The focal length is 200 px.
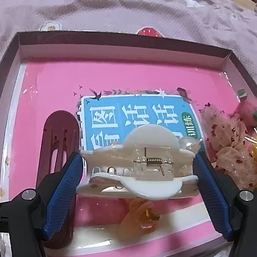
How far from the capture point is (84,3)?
27.4 cm

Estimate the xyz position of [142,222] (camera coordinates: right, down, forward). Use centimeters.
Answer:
(0.9, 6.8, 13.2)

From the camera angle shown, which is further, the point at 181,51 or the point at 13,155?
the point at 181,51

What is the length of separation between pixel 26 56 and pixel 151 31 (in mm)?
195

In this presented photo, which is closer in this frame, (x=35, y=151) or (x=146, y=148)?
(x=146, y=148)

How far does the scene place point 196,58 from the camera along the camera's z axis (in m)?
0.26

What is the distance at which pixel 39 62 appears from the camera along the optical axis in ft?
0.69

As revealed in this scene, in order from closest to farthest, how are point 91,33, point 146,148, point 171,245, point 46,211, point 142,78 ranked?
point 46,211, point 146,148, point 171,245, point 91,33, point 142,78

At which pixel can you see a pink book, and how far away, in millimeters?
[137,75], 233 millimeters

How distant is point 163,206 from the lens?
15.8 cm

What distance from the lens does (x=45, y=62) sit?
0.21 meters

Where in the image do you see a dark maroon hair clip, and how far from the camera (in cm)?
(56, 146), 15.5 cm

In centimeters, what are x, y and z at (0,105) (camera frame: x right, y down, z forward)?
(-11.8, -1.8, 15.4)

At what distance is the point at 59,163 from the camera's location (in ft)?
0.49

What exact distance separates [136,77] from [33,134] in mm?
135

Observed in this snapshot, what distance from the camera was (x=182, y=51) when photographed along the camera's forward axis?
249 millimetres

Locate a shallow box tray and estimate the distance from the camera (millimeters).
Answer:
(14, 53), 183 millimeters

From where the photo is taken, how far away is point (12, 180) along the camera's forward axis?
0.465ft

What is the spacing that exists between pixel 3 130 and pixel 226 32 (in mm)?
416

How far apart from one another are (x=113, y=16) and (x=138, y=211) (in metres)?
0.28
